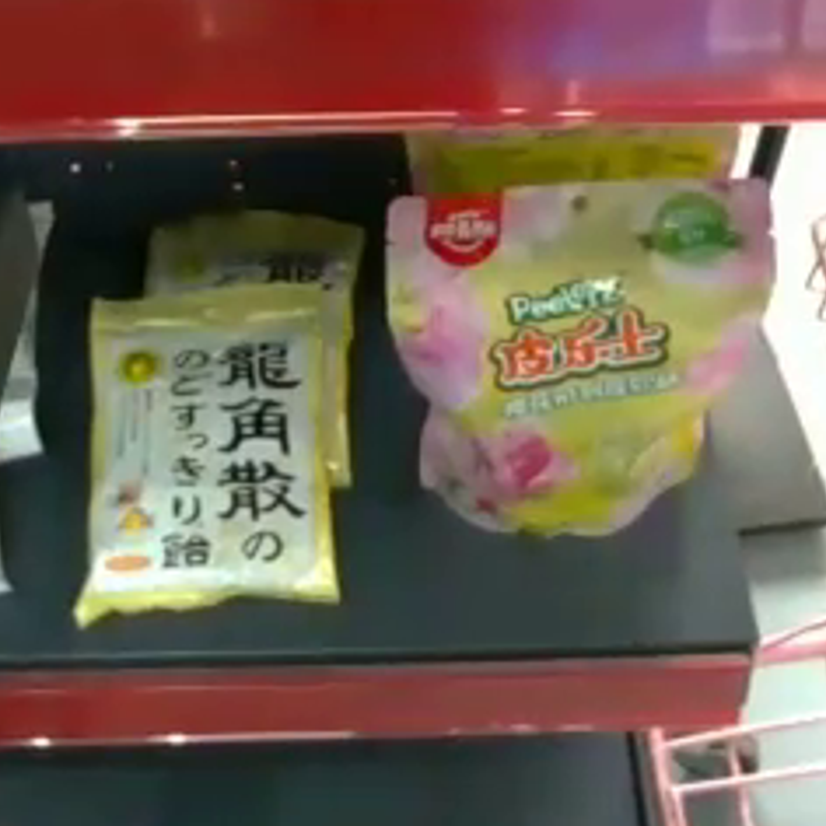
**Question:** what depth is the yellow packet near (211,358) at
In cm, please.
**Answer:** ~63.5 cm.

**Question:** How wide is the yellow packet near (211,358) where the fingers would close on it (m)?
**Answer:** ~0.120 m.

